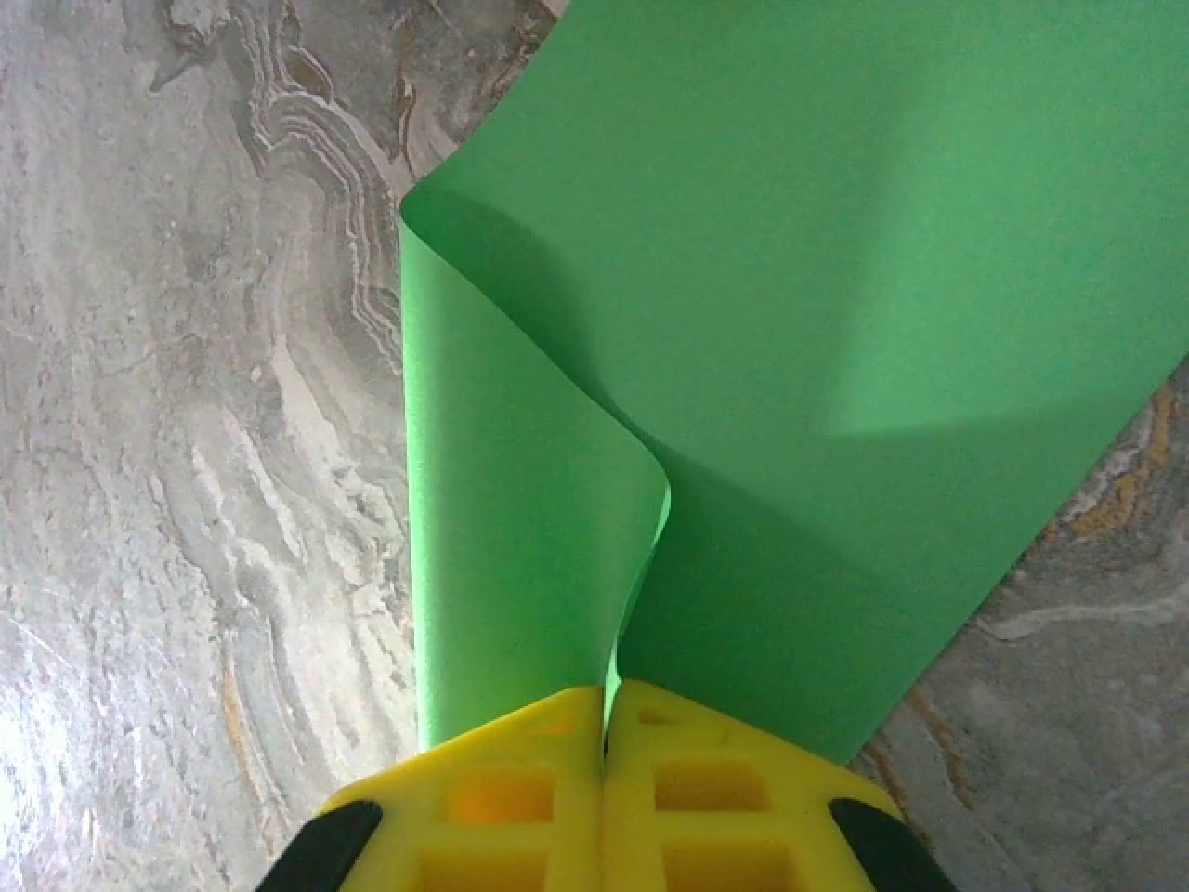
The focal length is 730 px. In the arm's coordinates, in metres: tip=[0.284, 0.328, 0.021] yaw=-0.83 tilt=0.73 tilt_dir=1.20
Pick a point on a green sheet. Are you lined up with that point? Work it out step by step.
Green sheet: pixel (840, 264)
Going straight down, the gripper lands at: (611, 718)
Gap right in the image ≈ 0.033 m
Gap up in the image ≈ 0.057 m
Image right, in the arm's axes = (cos(yaw), sin(yaw)) = (cos(-0.83), sin(-0.83)) = (0.675, -0.738)
Image up, in the arm's axes = (-sin(yaw), cos(yaw)) = (0.738, 0.675)
Move = gap right × image right + gap up × image up = 0.033 × (0.675, -0.738) + 0.057 × (0.738, 0.675) = (0.064, 0.014) m
Goal = tip + move = (0.284, 0.328) + (0.064, 0.014) = (0.348, 0.342) m
Length of the move = √(0.064² + 0.014²) = 0.066 m
Lined up (within 0.02 m)? 0.066 ≥ 0.02, so no
